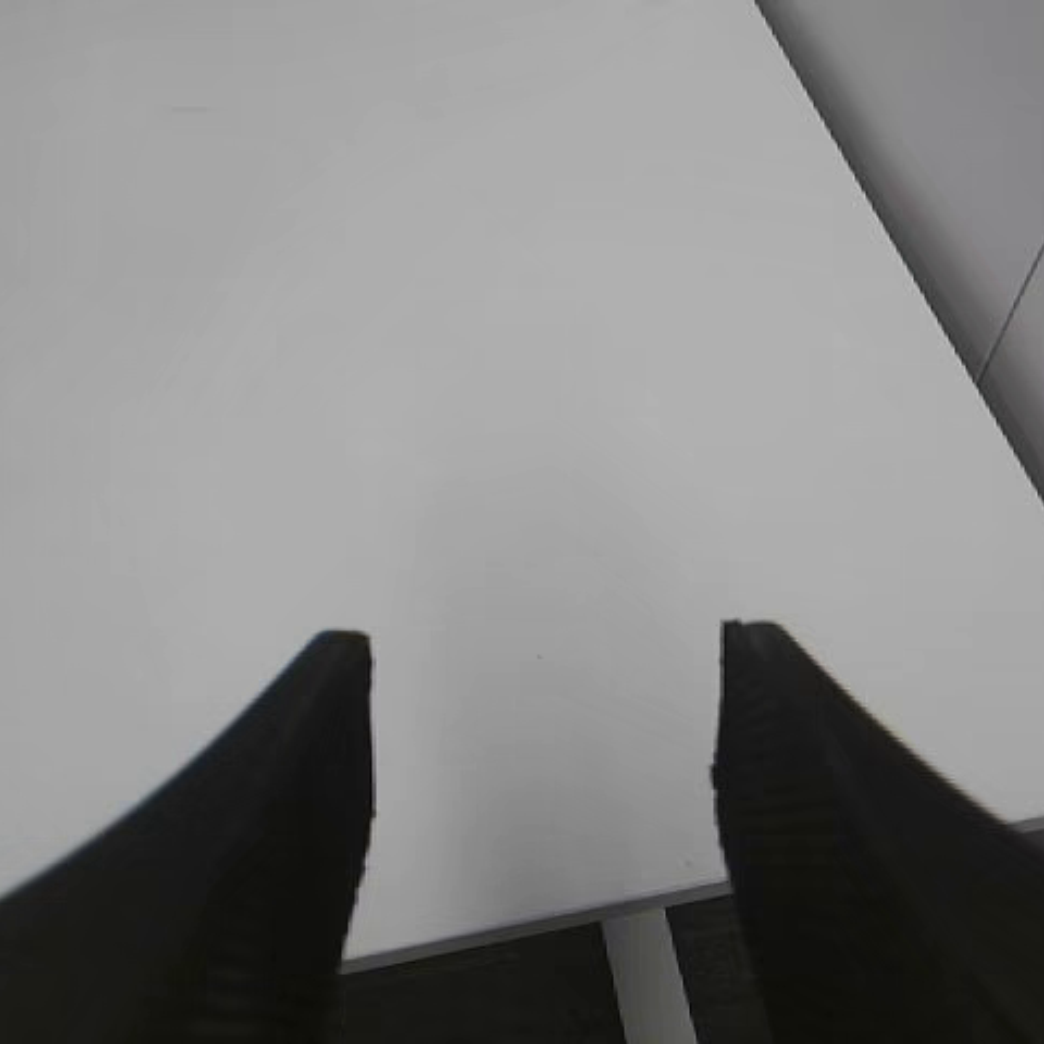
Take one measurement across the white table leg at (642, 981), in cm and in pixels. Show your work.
Actual size ≈ 6.2 cm
Edge pixels: (616, 988), (679, 973)
Apparent size = √((679 - 616)² + (988 - 973)²) = 65 px
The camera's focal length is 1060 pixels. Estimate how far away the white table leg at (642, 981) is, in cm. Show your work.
Depth = focal length × actual size / apparent size = 1060 × 6.2 / 65 = 101.1 cm
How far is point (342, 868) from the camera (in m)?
0.10
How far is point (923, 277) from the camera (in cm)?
51.7
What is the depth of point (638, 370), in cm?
45.4
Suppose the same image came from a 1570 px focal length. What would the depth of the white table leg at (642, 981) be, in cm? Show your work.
Depth = focal length × actual size / apparent size = 1570 × 6.2 / 65 = 149.8 cm
